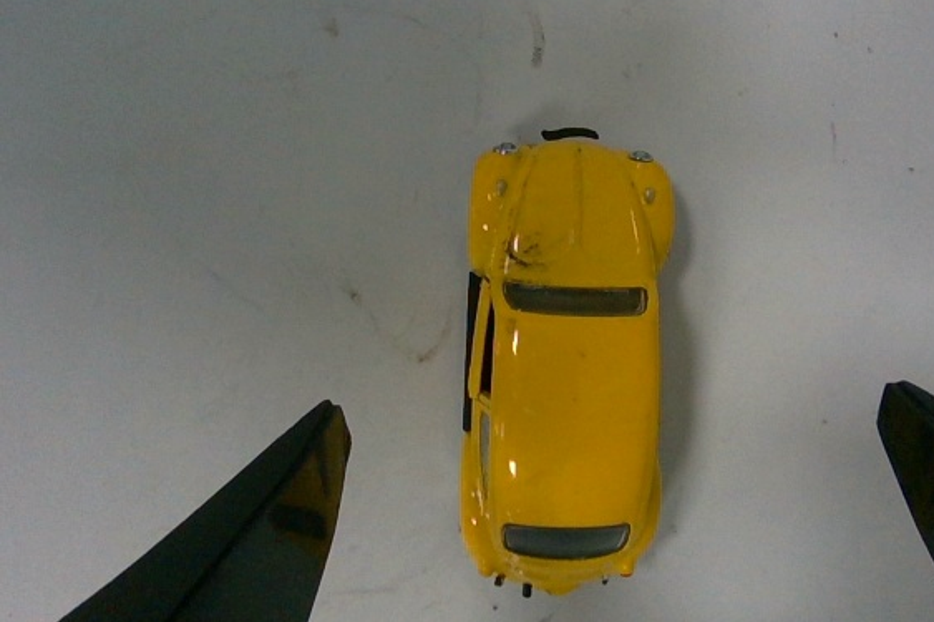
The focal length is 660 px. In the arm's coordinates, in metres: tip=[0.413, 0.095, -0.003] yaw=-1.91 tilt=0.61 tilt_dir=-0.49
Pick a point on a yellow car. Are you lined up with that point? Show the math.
Yellow car: at (569, 216)
Spot straight below the gripper: (556, 385)
Gap right in the image ≈ 0.004 m
Gap up in the image ≈ 0.034 m
Image right, in the arm's axes = (cos(yaw), sin(yaw)) = (cos(-1.91), sin(-1.91)) = (-0.333, -0.943)
Image up, in the arm's axes = (-sin(yaw), cos(yaw)) = (0.943, -0.333)
Move = gap right · image right + gap up · image up = 0.004 · (-0.333, -0.943) + 0.034 · (0.943, -0.333) = (0.031, -0.015) m
Target = tip + move = (0.413, 0.095) + (0.031, -0.015) = (0.444, 0.080) m
Distance to move = √(0.031² + (-0.015)²) = 0.034 m
Lined up (within 0.02 m)? 0.034 ≥ 0.02, so no
